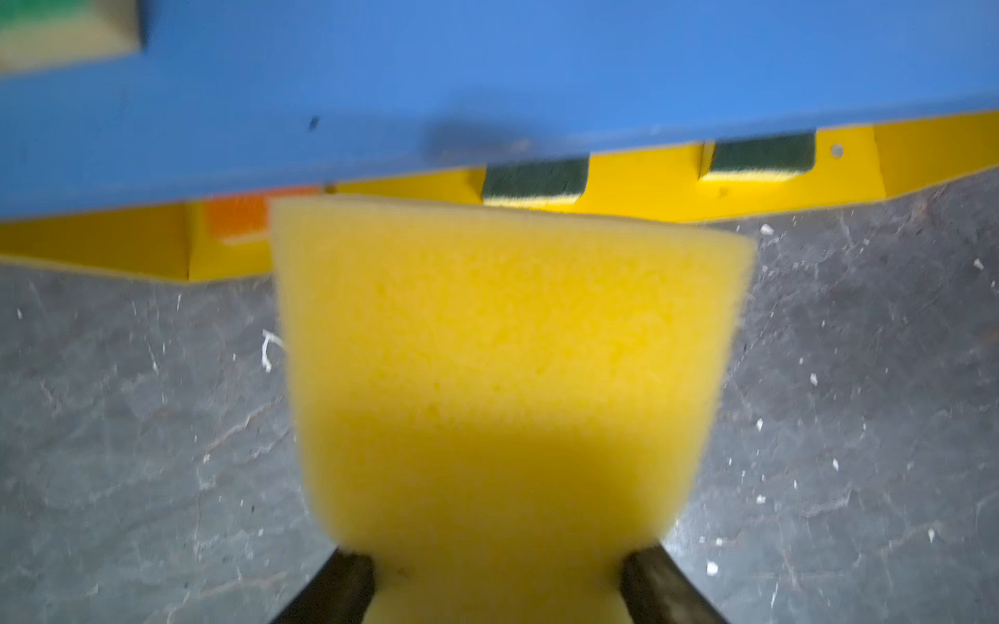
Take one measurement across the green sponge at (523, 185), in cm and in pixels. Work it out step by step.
Physical span ≈ 6.7 cm
Opposite edges: (482, 190), (586, 179)
Span in pixels = √((586 − 482)² + (190 − 179)²) = 105 px
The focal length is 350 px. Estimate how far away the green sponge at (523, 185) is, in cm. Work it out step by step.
Distance from the camera = focal length × physical span ÷ span in pixels = 350 × 6.7 ÷ 105 = 22.3 cm
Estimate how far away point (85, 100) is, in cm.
10.6
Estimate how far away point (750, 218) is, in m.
0.257
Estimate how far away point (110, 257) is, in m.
0.186
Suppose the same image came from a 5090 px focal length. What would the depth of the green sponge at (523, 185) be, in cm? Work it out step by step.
Distance from the camera = focal length × physical span ÷ span in pixels = 5090 × 6.7 ÷ 105 = 324.8 cm
